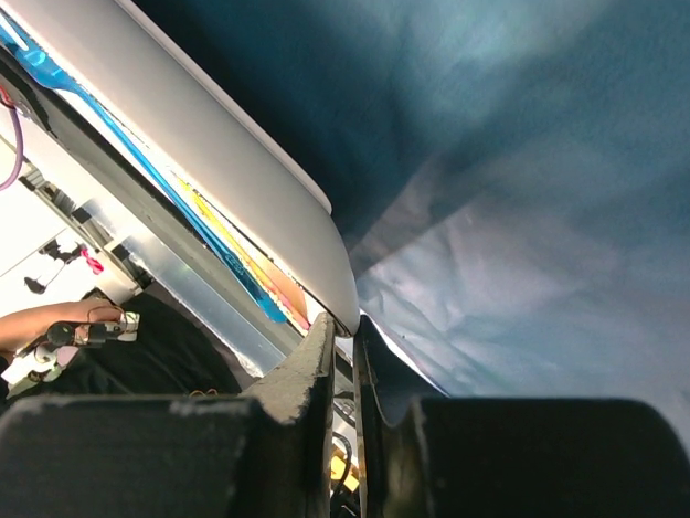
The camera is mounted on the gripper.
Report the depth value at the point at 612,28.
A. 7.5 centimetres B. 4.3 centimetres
A
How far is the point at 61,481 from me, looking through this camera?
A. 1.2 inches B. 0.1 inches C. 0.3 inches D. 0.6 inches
A
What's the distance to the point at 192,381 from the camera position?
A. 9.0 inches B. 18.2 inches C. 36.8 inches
C
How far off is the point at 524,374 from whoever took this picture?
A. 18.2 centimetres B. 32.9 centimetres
A
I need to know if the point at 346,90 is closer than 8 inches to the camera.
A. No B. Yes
B
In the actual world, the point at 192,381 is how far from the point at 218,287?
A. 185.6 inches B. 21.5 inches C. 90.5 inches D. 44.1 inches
B
